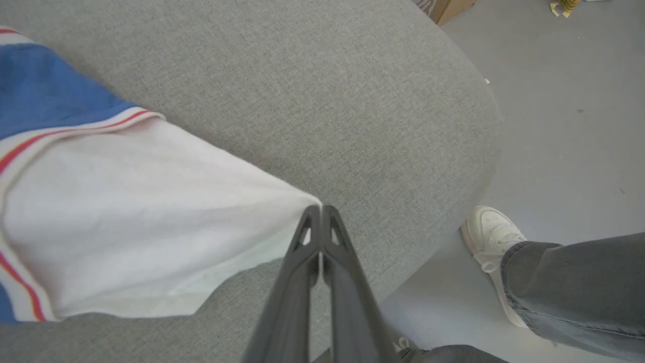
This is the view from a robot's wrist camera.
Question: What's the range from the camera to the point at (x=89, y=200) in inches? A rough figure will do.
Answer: 6 in

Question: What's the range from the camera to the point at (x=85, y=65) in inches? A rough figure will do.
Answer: 6 in

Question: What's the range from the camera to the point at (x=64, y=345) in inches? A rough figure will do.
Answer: 5 in

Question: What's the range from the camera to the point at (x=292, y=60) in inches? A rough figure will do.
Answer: 7 in

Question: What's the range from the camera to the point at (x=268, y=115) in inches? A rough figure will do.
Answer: 7 in

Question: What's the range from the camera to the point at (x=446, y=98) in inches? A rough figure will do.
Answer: 8 in

